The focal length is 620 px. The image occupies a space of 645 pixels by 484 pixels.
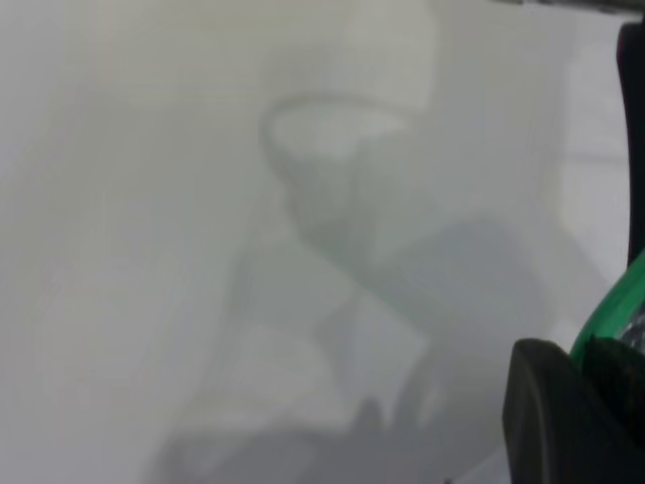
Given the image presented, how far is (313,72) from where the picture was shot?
0.289 meters

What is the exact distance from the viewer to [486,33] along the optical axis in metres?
0.304

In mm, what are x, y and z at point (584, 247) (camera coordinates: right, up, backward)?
(108, 1, -265)

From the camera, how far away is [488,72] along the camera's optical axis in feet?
0.962

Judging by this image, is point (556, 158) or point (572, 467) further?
point (556, 158)

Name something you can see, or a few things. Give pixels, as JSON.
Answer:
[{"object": "green strip", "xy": [609, 314]}]

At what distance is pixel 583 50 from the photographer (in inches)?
11.96

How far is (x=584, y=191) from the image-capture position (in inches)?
10.81

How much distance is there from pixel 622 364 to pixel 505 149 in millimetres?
183

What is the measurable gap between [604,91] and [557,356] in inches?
8.74

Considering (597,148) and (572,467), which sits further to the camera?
(597,148)

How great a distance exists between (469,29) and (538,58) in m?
0.036

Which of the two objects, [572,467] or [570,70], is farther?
[570,70]

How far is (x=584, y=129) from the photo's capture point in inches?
11.27

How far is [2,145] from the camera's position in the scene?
0.259m

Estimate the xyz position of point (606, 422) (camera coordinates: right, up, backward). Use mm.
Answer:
(40, -25, -91)

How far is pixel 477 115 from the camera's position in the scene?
284 millimetres
